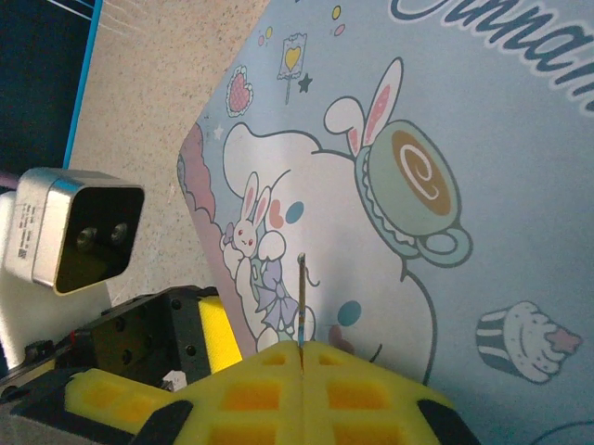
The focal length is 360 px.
Q1. Can you tell how far the thin key at (302, 297) is from the camera, in cm? Digits only.
A1. 9.8

Q2. Can you tell how far point (520, 120) is from the camera, in cm? Digits only.
A2. 6.8

Q3. Can you tell how far point (120, 197) is from the camera, in cm? Digits only.
A3. 14.8

Q4. Can you tell how far point (60, 159) is from the camera, in cm? Digits only.
A4. 60.8

